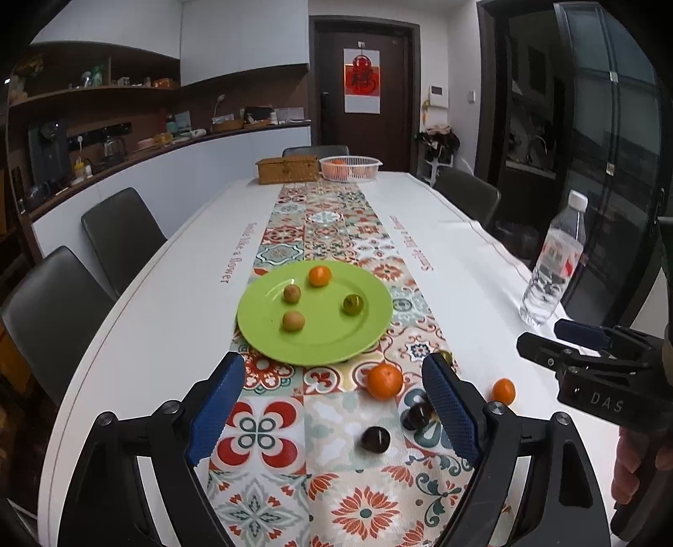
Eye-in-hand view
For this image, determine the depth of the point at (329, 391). roughly 270 mm
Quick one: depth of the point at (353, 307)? roughly 349 mm
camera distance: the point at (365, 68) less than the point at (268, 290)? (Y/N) N
